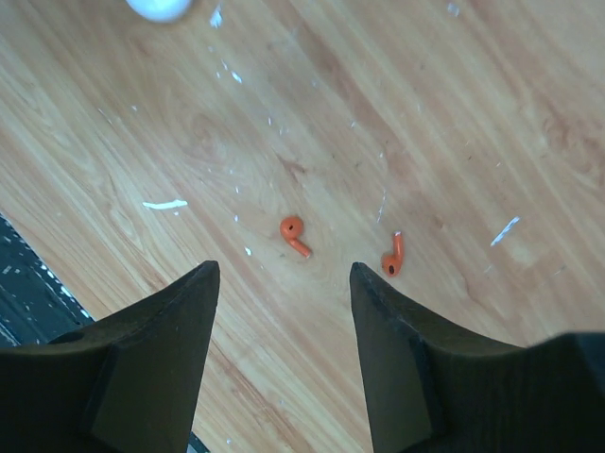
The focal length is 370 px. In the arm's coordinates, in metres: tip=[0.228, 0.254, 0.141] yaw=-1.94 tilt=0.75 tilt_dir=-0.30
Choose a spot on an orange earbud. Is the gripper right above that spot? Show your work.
Orange earbud: pixel (290, 226)
Going straight down, the gripper lands at: (300, 232)
Error right in the picture ≈ -0.007 m
Error up in the picture ≈ 0.004 m
Picture right, in the arm's axes = (cos(yaw), sin(yaw)) = (cos(-1.94), sin(-1.94)) = (-0.361, -0.933)
Picture up, in the arm's axes = (-sin(yaw), cos(yaw)) = (0.933, -0.361)
Move = error right × picture right + error up × picture up = -0.007 × (-0.361, -0.933) + 0.004 × (0.933, -0.361) = (0.006, 0.005) m
Goal = tip + move = (0.228, 0.254) + (0.006, 0.005) = (0.234, 0.259) m
Length of the move = √(0.006² + 0.005²) = 0.008 m
Lined up (within 0.02 m)? 0.008 < 0.02, so yes
